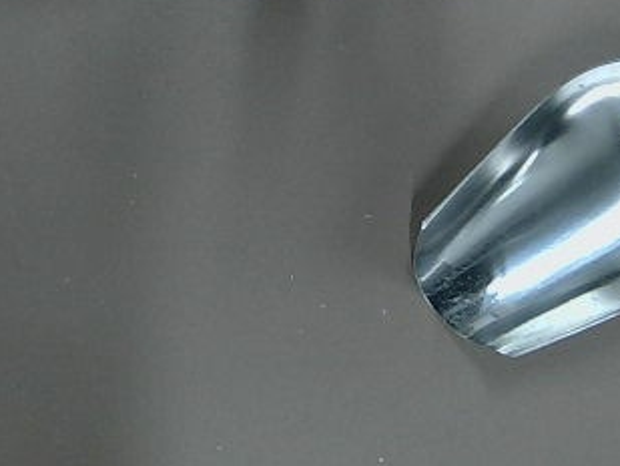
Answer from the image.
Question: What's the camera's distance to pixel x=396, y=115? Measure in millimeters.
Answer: 423

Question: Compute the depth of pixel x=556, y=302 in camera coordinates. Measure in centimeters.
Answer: 40.5

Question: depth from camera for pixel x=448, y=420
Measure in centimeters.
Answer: 41.9

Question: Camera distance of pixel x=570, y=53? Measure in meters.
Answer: 0.433

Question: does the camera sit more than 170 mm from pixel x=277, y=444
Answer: yes

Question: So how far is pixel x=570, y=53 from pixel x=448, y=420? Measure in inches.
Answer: 6.9

